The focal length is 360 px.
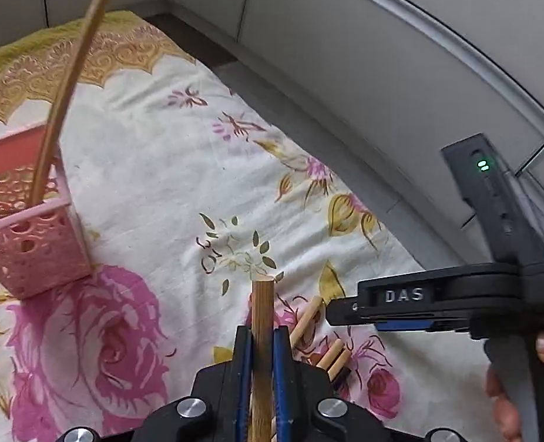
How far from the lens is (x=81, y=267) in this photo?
0.783ft

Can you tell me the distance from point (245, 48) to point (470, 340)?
2.998ft

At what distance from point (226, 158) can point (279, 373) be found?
281mm

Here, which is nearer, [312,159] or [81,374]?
[81,374]

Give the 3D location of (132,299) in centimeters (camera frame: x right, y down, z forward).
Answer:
(-10.4, 5.7, 25.2)

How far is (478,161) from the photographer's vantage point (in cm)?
17.1

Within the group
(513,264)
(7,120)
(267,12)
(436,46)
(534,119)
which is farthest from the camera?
(267,12)

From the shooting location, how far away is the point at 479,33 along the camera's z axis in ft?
1.561

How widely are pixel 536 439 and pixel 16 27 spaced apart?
3.966ft

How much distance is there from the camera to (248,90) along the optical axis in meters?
0.933

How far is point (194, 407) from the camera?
0.074 metres

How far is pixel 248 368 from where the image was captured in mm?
96

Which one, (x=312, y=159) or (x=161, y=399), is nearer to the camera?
(x=161, y=399)

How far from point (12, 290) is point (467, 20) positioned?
2.297 ft

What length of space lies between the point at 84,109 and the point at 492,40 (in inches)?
23.83

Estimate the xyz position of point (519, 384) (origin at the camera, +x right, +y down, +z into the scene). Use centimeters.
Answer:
(12.9, 8.1, 14.0)

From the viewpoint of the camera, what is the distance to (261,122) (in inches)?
15.54

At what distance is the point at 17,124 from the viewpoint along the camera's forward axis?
313 millimetres

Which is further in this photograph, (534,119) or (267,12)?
(267,12)

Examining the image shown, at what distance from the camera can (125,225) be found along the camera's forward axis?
0.284 metres

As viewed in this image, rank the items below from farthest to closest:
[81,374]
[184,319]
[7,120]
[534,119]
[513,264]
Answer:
[534,119], [7,120], [184,319], [81,374], [513,264]

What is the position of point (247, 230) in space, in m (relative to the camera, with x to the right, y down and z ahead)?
(-0.021, 0.008, 0.307)

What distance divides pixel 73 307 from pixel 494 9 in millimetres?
682
